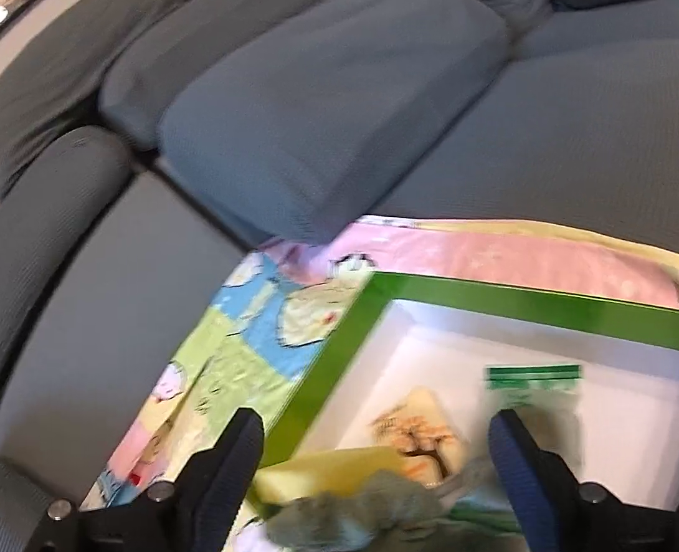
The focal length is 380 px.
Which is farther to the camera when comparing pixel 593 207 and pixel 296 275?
pixel 296 275

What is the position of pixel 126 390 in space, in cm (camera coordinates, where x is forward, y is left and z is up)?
(57.8, 38.3, -19.0)

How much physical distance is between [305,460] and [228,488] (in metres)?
0.157

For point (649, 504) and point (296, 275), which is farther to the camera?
point (296, 275)

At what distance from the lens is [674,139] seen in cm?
27.8

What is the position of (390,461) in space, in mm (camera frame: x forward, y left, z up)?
(213, -30, -113)

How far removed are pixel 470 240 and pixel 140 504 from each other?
0.365 metres

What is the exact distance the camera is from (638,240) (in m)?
0.245

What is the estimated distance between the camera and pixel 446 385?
273mm

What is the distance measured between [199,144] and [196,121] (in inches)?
1.44

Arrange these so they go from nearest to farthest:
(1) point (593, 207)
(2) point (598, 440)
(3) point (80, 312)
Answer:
(2) point (598, 440)
(1) point (593, 207)
(3) point (80, 312)

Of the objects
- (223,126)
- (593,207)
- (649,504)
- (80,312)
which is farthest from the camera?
(80,312)

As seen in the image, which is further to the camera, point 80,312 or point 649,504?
point 80,312

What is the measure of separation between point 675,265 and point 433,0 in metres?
0.677

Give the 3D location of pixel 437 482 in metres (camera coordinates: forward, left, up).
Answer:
(0.197, -0.056, -0.122)

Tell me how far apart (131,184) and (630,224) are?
2.375ft

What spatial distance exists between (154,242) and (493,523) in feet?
2.114

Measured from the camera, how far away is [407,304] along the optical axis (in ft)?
1.023

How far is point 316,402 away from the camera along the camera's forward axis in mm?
278

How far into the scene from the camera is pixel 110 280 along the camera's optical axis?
582 mm

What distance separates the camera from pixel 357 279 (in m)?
0.485

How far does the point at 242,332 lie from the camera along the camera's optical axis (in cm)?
57.2

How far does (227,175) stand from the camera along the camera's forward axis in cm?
50.9
